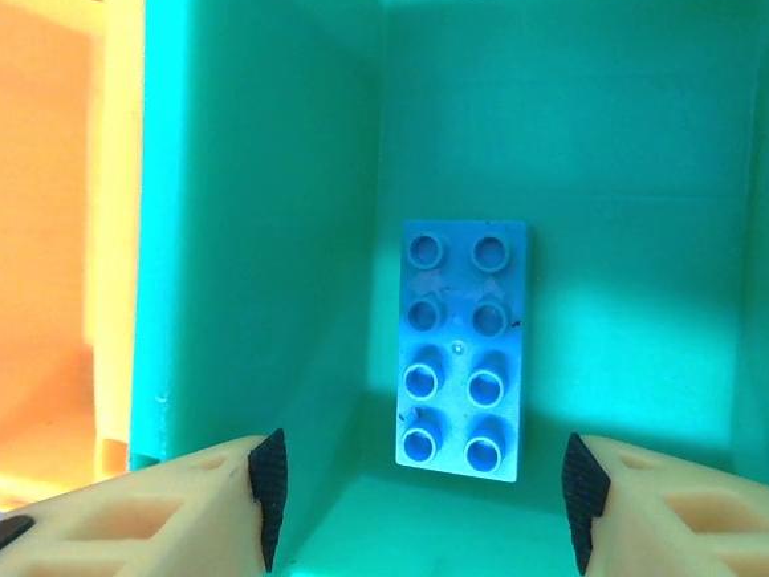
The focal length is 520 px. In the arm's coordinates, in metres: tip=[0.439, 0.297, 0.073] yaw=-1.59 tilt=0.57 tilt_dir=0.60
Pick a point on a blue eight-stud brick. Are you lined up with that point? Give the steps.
Blue eight-stud brick: at (460, 352)
Spot straight below the gripper: (476, 408)
Gap right in the image ≈ -0.004 m
Gap up in the image ≈ 0.014 m
Image right, in the arm's axes = (cos(yaw), sin(yaw)) = (cos(-1.59), sin(-1.59)) = (-0.019, -1.000)
Image up, in the arm's axes = (-sin(yaw), cos(yaw)) = (1.000, -0.019)
Move = gap right * image right + gap up * image up = -0.004 * (-0.019, -1.000) + 0.014 * (1.000, -0.019) = (0.014, 0.004) m
New position = tip + move = (0.439, 0.297) + (0.014, 0.004) = (0.453, 0.301) m
Distance to move = sqrt(0.014^2 + 0.004^2) = 0.015 m
Lined up (within 0.02 m)? 0.015 < 0.02, so yes
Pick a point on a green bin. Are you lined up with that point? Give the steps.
Green bin: at (261, 206)
Spot straight below the gripper: (476, 408)
Gap right in the image ≈ -0.035 m
Gap up in the image ≈ 0.047 m
Image right, in the arm's axes = (cos(yaw), sin(yaw)) = (cos(-1.59), sin(-1.59)) = (-0.019, -1.000)
Image up, in the arm's axes = (-sin(yaw), cos(yaw)) = (1.000, -0.019)
Move = gap right * image right + gap up * image up = -0.035 * (-0.019, -1.000) + 0.047 * (1.000, -0.019) = (0.048, 0.034) m
New position = tip + move = (0.439, 0.297) + (0.048, 0.034) = (0.487, 0.331) m
Distance to move = sqrt(0.048^2 + 0.034^2) = 0.059 m
Lined up (within 0.02 m)? 0.059 >= 0.02, so no
